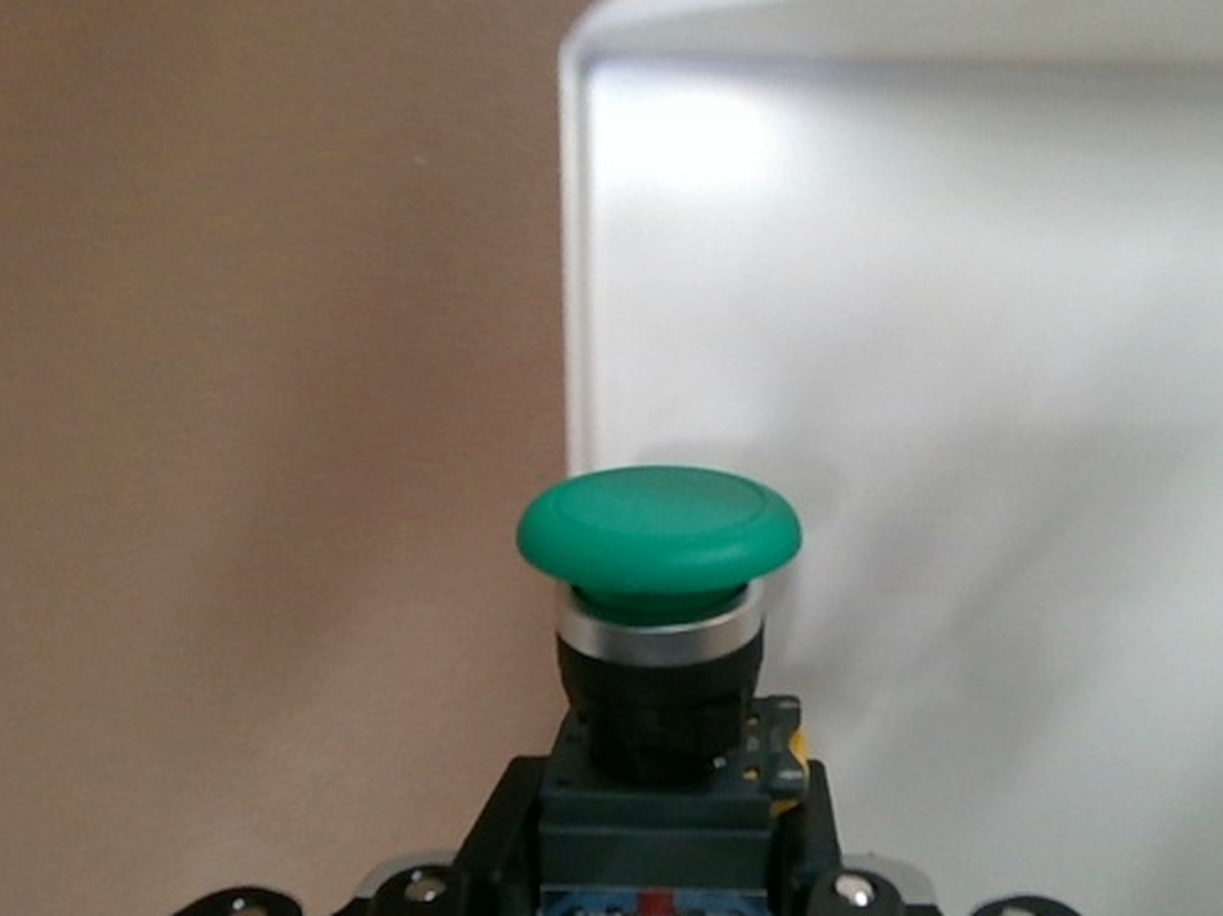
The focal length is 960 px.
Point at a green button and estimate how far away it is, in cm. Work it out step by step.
Position in the image: (659, 540)
Edge pixels: (518, 543), (798, 543)
Apparent size = 798 - 518 = 280 px
Real size ≈ 3.8 cm
Distance from the camera = focal length * real size / apparent size = 960 * 3.8 / 280 = 13.0 cm
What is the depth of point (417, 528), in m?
0.265
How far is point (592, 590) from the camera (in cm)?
12.9
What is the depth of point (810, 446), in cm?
19.8
